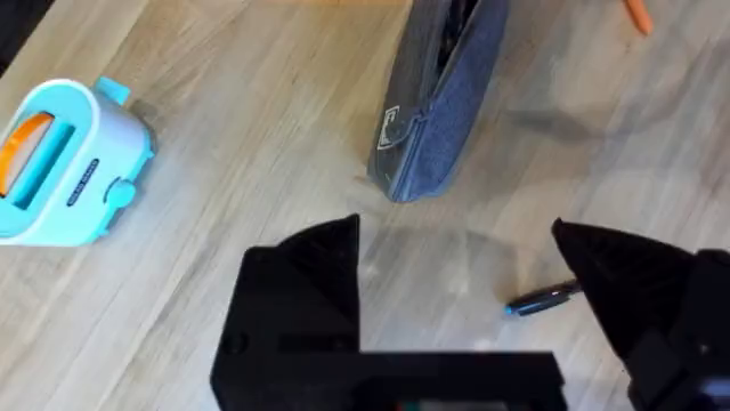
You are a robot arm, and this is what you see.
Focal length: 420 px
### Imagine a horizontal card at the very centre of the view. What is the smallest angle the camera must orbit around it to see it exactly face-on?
around 8°

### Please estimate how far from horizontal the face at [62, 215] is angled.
around 88°

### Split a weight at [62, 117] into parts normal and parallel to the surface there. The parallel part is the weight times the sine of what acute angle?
around 4°

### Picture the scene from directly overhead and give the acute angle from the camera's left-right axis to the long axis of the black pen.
around 19°

